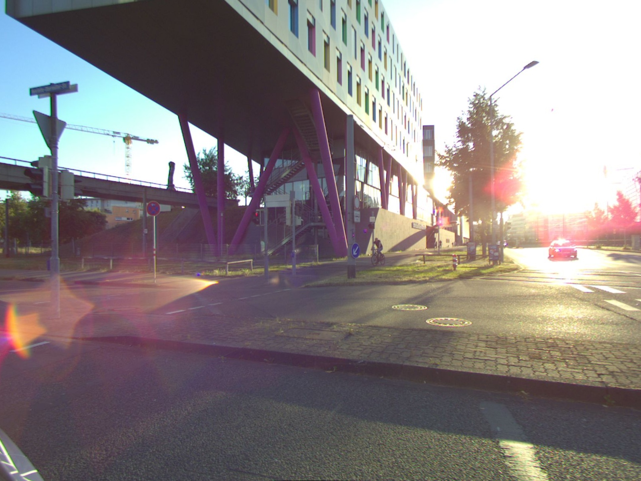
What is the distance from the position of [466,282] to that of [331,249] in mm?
27950

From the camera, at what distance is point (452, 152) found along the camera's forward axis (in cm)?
3213

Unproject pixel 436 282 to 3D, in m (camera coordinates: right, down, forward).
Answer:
(3.86, 1.36, 13.39)

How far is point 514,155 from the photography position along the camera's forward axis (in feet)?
96.1

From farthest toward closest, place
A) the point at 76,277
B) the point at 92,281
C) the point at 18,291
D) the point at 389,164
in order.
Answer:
the point at 389,164 → the point at 76,277 → the point at 92,281 → the point at 18,291

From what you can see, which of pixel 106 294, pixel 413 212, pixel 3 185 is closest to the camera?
pixel 106 294

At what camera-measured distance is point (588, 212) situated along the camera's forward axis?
2347 inches

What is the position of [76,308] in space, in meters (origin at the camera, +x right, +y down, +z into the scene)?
(-5.11, 1.39, 8.28)

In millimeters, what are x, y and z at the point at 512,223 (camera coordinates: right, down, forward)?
(12285, -1065, 25886)

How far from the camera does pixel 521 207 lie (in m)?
31.8

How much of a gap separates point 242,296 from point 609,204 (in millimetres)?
54198

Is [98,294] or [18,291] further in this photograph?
[18,291]

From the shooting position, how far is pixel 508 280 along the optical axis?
511 inches

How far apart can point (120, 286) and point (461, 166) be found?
84.2 ft

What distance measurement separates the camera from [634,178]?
43.3m

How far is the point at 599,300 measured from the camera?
8.32 m

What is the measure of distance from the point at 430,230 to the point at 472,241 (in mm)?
51031

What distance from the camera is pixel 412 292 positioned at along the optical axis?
10.9m

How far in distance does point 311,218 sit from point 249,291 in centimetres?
2672

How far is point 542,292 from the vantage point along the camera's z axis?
993 cm

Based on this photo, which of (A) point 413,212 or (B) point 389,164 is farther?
(A) point 413,212

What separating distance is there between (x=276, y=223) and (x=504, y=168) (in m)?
20.3

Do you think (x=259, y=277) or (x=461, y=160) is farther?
(x=461, y=160)
